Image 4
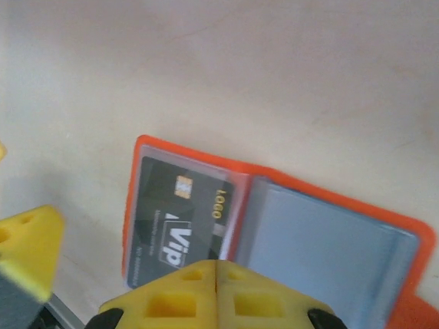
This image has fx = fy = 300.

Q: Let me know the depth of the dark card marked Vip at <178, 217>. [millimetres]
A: 159 millimeters
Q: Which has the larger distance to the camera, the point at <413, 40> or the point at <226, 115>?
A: the point at <226, 115>
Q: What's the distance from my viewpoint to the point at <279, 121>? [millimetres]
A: 143 millimeters
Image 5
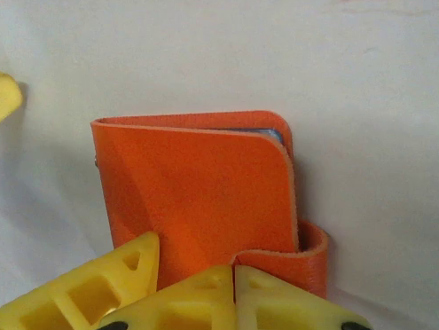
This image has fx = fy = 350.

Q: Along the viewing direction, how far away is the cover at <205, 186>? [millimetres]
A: 94 millimeters
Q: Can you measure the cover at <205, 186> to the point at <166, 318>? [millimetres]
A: 34 millimeters
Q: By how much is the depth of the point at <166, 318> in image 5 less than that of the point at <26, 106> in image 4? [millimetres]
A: 199 millimeters
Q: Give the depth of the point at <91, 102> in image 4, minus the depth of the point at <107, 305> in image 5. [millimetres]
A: 126 millimeters
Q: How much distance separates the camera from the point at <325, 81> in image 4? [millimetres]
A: 130 millimeters
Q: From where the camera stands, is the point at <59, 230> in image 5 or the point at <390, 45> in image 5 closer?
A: the point at <390, 45> in image 5
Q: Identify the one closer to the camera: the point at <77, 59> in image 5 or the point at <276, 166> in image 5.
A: the point at <276, 166> in image 5
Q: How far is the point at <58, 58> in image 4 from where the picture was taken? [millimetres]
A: 234 millimeters
